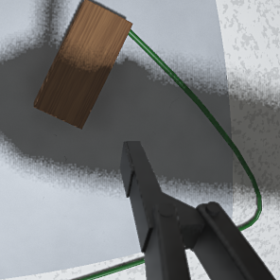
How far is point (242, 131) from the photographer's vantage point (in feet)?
0.92

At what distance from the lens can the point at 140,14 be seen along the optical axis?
0.751 ft

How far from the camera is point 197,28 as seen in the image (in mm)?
244

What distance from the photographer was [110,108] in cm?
23.8

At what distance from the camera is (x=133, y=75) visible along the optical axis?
238 millimetres

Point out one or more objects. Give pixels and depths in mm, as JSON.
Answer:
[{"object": "block", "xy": [82, 63], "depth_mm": 202}]

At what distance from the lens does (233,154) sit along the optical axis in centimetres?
28.2

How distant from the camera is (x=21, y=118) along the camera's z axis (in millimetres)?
221

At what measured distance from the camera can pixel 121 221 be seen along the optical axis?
0.26m
